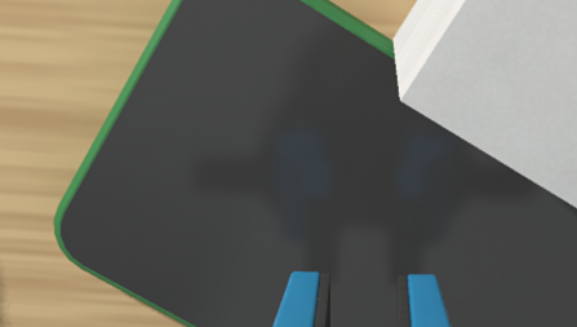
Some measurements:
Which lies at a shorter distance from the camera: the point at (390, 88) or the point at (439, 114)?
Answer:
the point at (439, 114)
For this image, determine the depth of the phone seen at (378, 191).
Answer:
19.2 cm
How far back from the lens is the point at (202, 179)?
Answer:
19.4 cm
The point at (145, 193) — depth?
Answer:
19.6 cm
